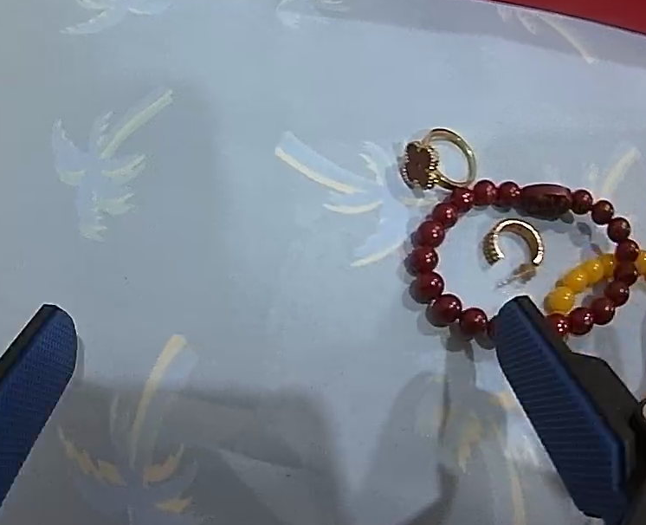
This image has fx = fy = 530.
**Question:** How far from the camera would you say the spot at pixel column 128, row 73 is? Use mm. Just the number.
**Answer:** 164

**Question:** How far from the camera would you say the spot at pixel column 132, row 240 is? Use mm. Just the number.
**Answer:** 141

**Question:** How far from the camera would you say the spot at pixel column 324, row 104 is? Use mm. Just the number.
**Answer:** 165

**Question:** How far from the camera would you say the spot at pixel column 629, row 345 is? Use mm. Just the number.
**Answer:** 140

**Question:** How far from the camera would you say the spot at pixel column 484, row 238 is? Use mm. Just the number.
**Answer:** 150

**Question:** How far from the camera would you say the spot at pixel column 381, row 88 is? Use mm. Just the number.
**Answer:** 169

